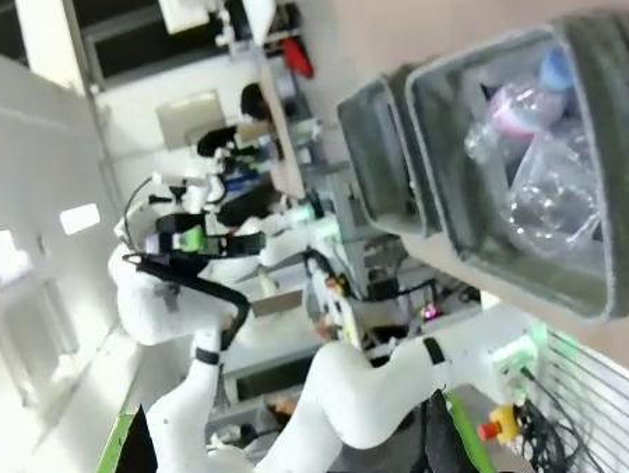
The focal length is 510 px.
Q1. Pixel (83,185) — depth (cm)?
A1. The depth is 456.8 cm.

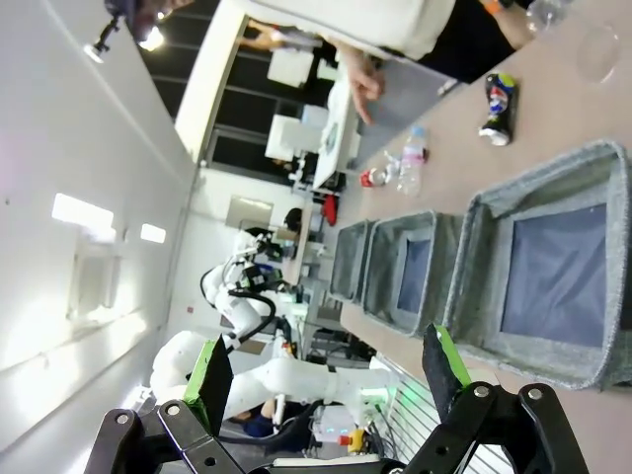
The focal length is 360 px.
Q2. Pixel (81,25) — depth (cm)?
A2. The depth is 171.5 cm.

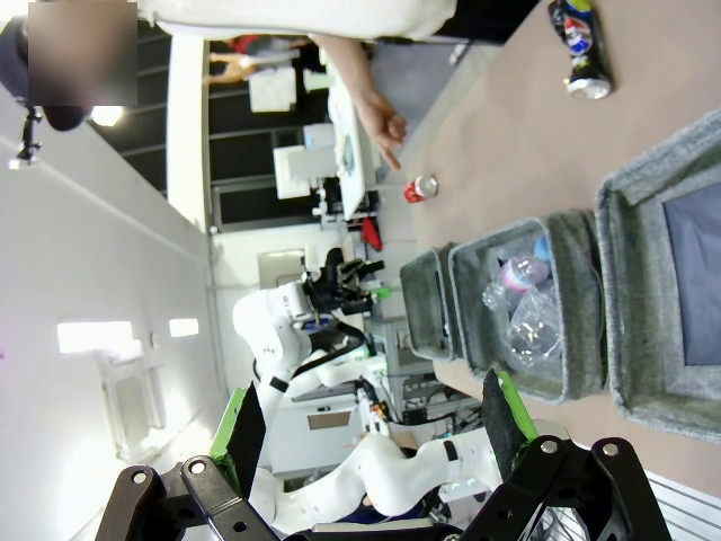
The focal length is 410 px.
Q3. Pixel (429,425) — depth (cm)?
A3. The depth is 251.1 cm.

